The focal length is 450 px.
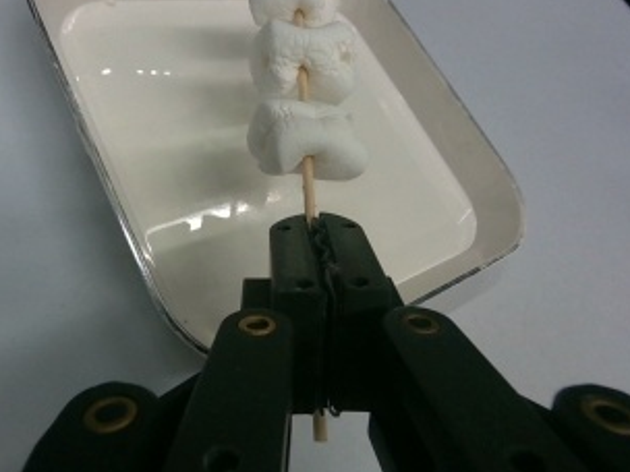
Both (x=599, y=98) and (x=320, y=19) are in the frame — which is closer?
(x=320, y=19)

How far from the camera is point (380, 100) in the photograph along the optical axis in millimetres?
202

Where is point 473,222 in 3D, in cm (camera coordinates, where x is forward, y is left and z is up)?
(19.1, -6.4, 0.5)

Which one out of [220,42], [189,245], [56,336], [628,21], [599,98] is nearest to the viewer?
[56,336]

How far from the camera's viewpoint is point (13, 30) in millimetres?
138

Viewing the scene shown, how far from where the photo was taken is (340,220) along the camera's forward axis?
11.1cm

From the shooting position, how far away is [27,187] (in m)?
0.118

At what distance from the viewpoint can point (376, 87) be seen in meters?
0.205

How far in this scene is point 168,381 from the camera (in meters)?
0.114

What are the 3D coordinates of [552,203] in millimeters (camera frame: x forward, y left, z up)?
(231, -115, 16)

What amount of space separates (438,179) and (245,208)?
0.090 metres

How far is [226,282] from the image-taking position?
132 millimetres

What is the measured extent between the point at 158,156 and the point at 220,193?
2.3cm

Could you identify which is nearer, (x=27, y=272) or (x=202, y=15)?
(x=27, y=272)

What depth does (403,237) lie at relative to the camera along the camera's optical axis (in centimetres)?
17.2

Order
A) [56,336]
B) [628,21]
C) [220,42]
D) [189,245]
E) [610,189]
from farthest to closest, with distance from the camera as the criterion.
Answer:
1. [628,21]
2. [610,189]
3. [220,42]
4. [189,245]
5. [56,336]

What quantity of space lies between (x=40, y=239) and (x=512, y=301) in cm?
17.1

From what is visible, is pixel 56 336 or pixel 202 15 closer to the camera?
pixel 56 336

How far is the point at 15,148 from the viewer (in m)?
0.121

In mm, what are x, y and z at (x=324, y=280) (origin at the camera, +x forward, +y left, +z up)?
(87, -2, -9)

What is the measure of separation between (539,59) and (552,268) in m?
0.159

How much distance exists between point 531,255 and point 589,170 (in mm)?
91

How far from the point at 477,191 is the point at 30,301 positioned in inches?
6.57
